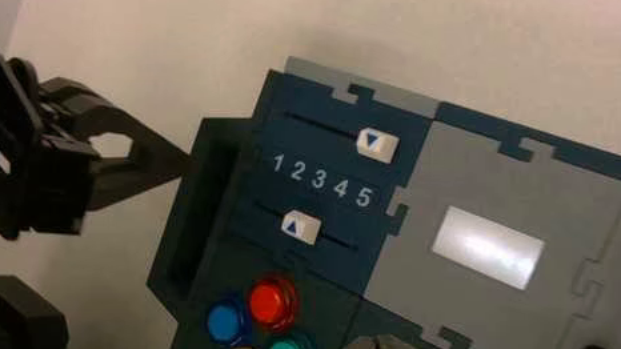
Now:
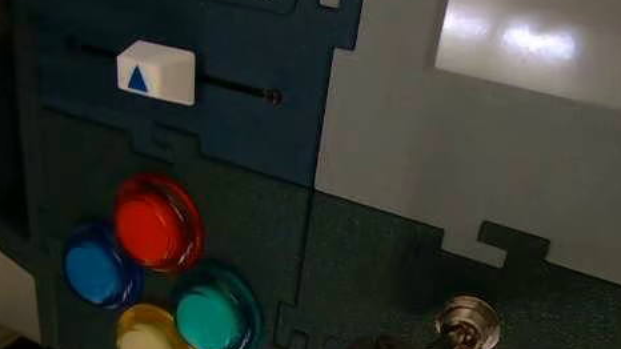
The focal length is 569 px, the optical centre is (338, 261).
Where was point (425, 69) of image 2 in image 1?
[427, 251]
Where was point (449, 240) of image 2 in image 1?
[425, 333]
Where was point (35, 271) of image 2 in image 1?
[181, 320]
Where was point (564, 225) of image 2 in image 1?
[479, 333]
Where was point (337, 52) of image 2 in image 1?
[388, 235]
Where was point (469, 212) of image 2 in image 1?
[436, 320]
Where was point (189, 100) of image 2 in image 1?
[312, 242]
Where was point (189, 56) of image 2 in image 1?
[319, 222]
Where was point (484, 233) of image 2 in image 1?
[442, 332]
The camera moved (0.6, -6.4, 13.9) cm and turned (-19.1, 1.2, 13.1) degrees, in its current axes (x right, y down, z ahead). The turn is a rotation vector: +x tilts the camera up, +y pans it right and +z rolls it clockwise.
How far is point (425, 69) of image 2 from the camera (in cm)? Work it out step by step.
Same point in image 1: (427, 251)
Lens distortion: small
With the camera's turn undone = (427, 251) rotated by (19.1, -1.2, -13.1) degrees = (393, 34)
Parallax in y = 34 − 69 = -35 px
Pixels from centre = 34 − 261 = -227 px
Depth = (focal length × move down − pixels from centre × move ahead) / parallax = (569 × (-6.4) − (-227) × 13.9) / (-35) = (-3641.6 − (-3155.3)) / (-35) = -486.3 / (-35) = 13.9 cm
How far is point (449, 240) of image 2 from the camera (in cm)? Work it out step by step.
Same point in image 1: (425, 333)
Lens distortion: small
With the camera's turn undone = (425, 333) rotated by (19.1, -1.2, -13.1) degrees = (407, 122)
Parallax in y = 122 − 240 = -118 px
Pixels from centre = 122 − 261 = -139 px
Depth = (focal length × move down − pixels from centre × move ahead) / parallax = (569 × (-6.4) − (-139) × 13.9) / (-118) = (-3641.6 − (-1932.1)) / (-118) = -1709.5 / (-118) = 14.5 cm
